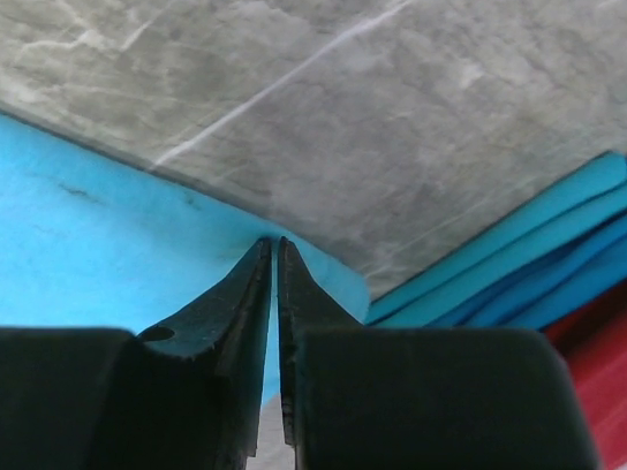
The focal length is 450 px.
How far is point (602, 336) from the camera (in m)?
0.162
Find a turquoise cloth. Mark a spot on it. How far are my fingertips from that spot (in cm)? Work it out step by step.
Where the fingertips would meet: at (273, 248), depth: about 14.9 cm
Turquoise cloth: at (605, 172), depth: about 18.4 cm
Ahead = object depth - fingertip depth = 18.4 - 14.9 = 3.5 cm
Right of the fingertips: about 13.5 cm
Down from the fingertips: about -2.7 cm
Distance = sqrt(ahead^2 + right^2 + down^2) = sqrt(3.5^2 + 13.5^2 + (-2.7)^2) = 14.2 cm
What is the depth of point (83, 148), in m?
0.118
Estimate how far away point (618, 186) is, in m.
0.183
